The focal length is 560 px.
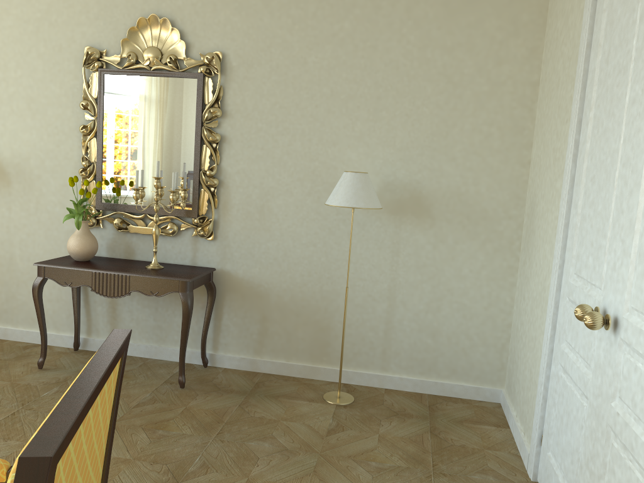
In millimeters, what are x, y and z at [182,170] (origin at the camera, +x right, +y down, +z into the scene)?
(-1027, -522, 4112)

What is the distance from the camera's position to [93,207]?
4.25 metres

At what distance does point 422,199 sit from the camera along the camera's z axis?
390cm

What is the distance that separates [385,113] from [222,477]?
2519mm

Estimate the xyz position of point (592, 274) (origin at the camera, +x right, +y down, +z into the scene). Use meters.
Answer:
(1.15, 0.14, 2.37)

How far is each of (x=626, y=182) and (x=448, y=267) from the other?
75.7 inches

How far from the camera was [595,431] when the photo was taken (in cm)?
215

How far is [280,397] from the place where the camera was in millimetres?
3780

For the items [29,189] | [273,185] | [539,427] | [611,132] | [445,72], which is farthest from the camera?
[29,189]

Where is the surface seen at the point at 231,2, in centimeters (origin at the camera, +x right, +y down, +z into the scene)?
(-65, -170, 397)

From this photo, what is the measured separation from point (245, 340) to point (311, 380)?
582mm

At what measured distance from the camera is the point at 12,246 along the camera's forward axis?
14.6 ft

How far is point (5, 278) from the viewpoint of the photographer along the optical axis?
14.8ft

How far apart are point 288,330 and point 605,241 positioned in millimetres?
2470

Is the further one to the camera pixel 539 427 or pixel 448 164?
pixel 448 164

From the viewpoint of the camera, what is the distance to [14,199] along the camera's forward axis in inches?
174

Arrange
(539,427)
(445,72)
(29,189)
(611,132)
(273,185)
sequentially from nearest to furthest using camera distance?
(611,132) < (539,427) < (445,72) < (273,185) < (29,189)

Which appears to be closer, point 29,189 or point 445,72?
point 445,72

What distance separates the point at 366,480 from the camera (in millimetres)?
2835

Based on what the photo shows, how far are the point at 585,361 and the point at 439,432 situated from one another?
131cm

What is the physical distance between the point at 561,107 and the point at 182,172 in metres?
2.58

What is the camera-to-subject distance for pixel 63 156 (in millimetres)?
4307

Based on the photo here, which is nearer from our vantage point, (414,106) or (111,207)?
(414,106)
